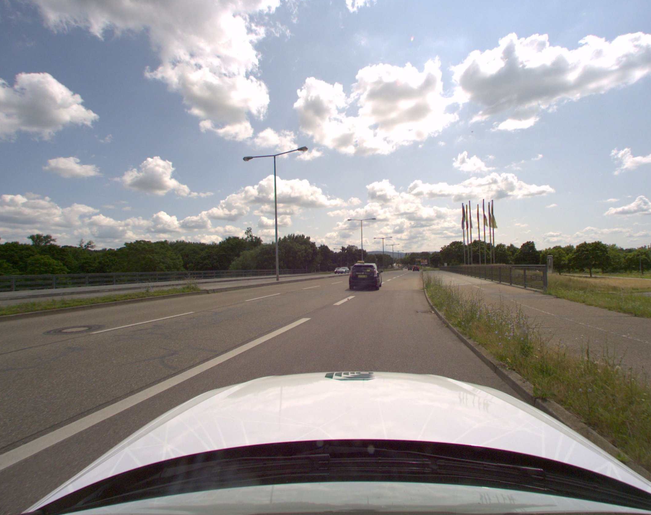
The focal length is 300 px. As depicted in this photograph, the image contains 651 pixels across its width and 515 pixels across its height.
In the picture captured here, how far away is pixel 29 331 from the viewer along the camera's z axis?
7120mm

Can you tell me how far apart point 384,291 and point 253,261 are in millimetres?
59931

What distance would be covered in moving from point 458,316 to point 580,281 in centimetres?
8658

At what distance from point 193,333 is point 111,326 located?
229cm

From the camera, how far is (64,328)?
7.43m

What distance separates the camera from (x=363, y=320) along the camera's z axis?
26.1 feet

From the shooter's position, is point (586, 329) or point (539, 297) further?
point (539, 297)

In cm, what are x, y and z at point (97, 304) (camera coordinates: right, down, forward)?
(-756, 153, 1040)

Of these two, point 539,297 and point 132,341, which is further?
point 539,297

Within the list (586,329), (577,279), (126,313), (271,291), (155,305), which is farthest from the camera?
(577,279)

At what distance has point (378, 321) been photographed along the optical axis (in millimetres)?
7758

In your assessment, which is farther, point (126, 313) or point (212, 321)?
point (126, 313)

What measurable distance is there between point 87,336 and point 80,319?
2.65m

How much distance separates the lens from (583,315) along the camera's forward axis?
6762 mm

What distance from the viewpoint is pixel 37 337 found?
258 inches

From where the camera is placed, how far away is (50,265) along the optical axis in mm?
77467

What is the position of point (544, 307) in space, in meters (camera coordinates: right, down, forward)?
(6.27, 1.41, 8.03)

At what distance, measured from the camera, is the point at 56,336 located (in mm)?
6562

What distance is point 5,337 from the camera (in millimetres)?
6516

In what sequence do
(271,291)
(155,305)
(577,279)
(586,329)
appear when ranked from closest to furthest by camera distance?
(586,329)
(155,305)
(271,291)
(577,279)

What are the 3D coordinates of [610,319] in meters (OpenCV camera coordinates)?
(6.27, 1.35, 6.06)

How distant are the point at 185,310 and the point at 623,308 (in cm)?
1234

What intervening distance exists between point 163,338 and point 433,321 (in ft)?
20.6
